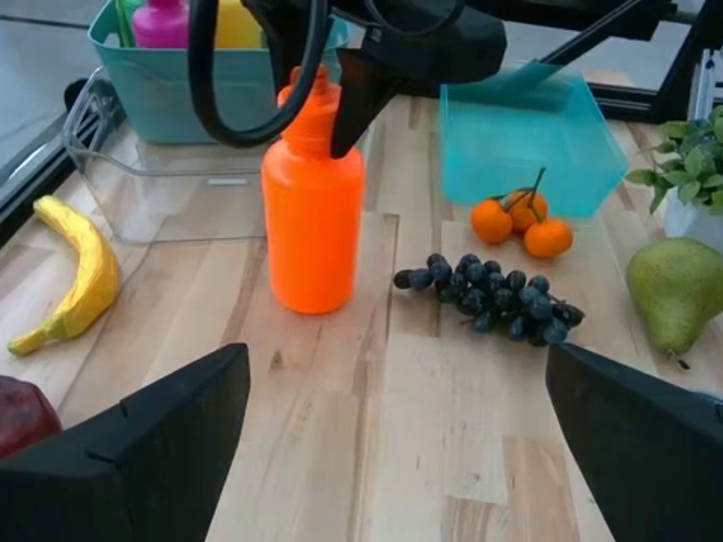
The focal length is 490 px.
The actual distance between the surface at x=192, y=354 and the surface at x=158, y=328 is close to 4 cm.
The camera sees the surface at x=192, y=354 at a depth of 38 cm.
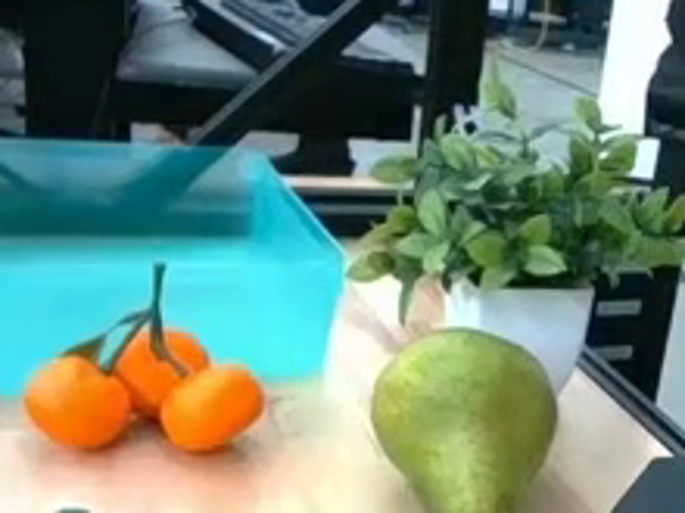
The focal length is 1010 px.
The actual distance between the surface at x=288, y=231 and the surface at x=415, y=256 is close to 16 cm.
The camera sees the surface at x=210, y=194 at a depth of 75 cm.
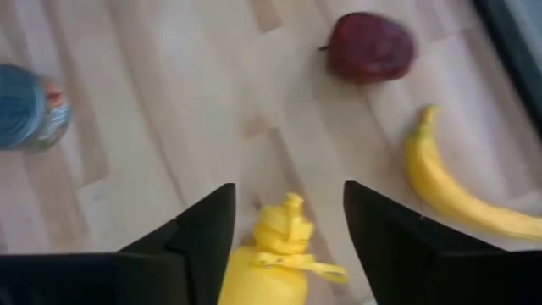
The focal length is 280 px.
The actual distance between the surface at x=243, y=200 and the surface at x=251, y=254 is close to 7 cm.
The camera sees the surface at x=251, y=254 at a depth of 22 cm.
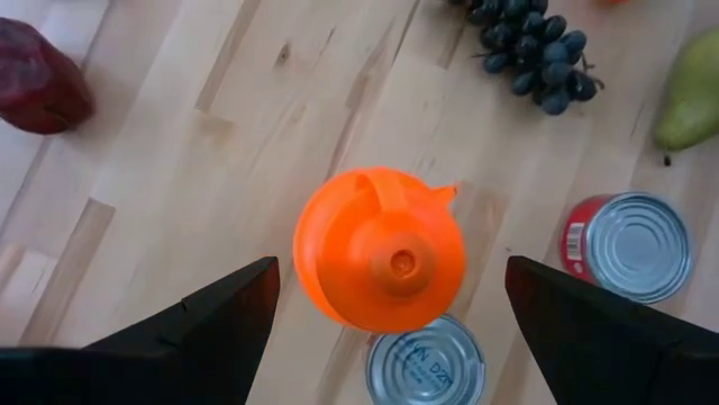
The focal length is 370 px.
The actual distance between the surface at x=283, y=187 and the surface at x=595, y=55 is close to 29 cm.
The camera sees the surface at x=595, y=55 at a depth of 31 cm.
